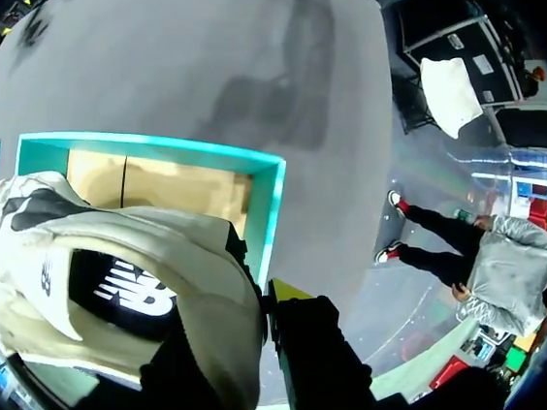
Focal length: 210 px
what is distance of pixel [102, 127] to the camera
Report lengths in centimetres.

About 24.5 centimetres.

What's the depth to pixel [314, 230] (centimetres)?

36.5 centimetres, roughly.

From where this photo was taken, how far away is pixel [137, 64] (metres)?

About 0.243 metres.

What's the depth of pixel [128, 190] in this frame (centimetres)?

About 27.0 centimetres from the camera.

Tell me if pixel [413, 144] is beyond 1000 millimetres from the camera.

yes

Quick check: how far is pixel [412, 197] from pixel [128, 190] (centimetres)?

That's roughly 171.3 centimetres.

